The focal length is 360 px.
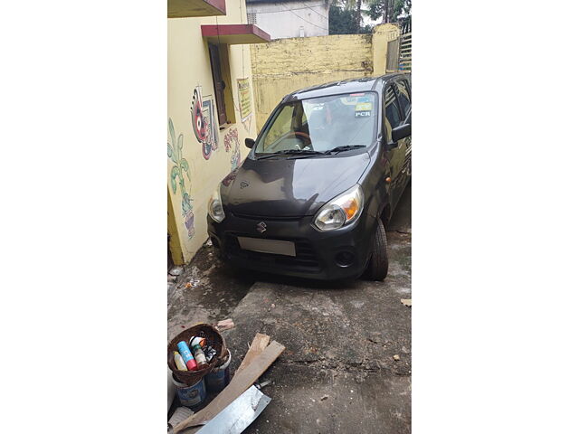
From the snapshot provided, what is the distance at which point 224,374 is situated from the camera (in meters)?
2.24

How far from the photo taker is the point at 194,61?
4.54m

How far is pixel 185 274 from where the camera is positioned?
13.4 ft

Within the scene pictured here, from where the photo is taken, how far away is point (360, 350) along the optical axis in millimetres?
2523

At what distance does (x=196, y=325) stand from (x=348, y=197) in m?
1.56

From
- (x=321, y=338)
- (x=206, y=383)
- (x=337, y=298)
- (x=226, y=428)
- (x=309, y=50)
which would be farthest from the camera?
(x=309, y=50)

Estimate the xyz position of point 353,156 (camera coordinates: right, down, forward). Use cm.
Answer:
(62, -59, 346)

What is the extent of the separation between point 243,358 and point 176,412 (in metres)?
0.59

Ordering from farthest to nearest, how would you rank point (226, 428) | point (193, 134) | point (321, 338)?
1. point (193, 134)
2. point (321, 338)
3. point (226, 428)

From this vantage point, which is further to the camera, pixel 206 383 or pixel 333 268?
pixel 333 268

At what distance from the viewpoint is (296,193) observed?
3119mm

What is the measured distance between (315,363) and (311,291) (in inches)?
36.8

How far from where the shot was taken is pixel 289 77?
11586 mm

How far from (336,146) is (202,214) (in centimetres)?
202

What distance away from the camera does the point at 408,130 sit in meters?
3.74

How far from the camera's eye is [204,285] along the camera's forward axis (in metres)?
3.92

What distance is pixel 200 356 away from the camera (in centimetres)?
222

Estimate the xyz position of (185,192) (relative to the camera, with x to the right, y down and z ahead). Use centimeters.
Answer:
(-122, -29, 415)

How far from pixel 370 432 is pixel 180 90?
3.78m

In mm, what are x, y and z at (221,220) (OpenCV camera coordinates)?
(-655, 30, 3416)

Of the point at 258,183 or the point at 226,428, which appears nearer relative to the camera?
the point at 226,428

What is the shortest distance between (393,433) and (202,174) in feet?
12.3
